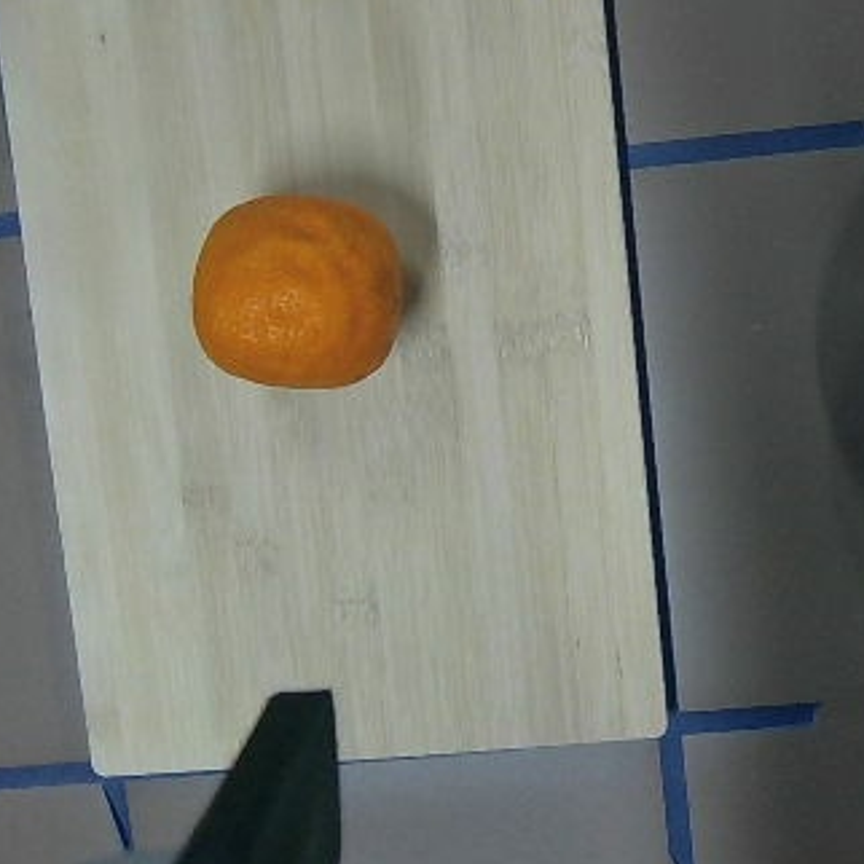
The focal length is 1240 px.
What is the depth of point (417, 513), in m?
0.505
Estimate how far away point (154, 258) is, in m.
0.498
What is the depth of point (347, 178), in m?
0.493
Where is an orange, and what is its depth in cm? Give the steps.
Location: (299, 272)
Edge pixels: (194, 292), (401, 292)
Apparent size = 401 - 194 = 207 px
Real size ≈ 7.3 cm
Distance = focal length * real size / apparent size = 1240 * 7.3 / 207 = 43.7 cm
